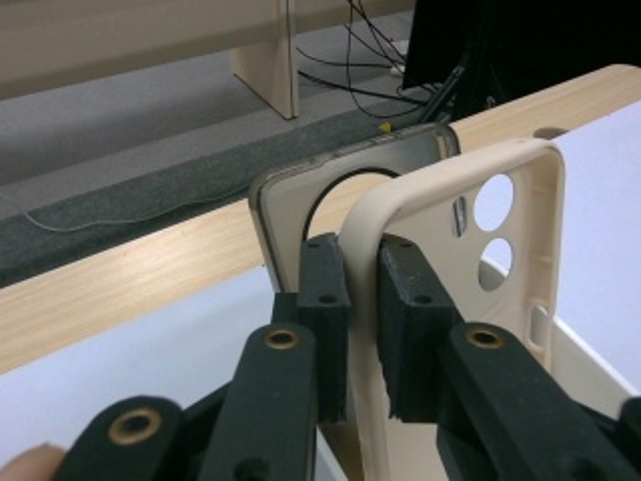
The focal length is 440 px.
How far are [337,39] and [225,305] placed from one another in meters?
2.334

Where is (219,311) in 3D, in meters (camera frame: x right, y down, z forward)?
(-0.063, 0.045, 0.273)

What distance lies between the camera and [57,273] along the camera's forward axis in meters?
0.330

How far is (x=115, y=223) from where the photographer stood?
1.351 m

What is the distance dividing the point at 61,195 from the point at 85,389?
1446 millimetres

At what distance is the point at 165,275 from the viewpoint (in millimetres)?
326

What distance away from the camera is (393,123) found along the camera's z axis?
1737mm

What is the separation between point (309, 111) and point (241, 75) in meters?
0.421

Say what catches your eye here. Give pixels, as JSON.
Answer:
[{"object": "beige case", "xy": [485, 249]}]

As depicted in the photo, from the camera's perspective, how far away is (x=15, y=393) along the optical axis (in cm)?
23.9

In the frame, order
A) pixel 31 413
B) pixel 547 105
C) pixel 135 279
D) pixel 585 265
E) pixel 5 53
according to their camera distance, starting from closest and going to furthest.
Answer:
pixel 31 413 → pixel 585 265 → pixel 135 279 → pixel 547 105 → pixel 5 53

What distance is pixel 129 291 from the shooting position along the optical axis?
31.5 centimetres

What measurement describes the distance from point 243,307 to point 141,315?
65 mm

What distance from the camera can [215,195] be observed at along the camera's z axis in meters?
1.438

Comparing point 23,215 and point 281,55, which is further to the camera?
point 281,55

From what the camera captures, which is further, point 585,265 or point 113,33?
point 113,33

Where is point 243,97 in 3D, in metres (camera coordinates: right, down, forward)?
(-0.342, -0.637, 1.929)

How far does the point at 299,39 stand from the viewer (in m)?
2.308
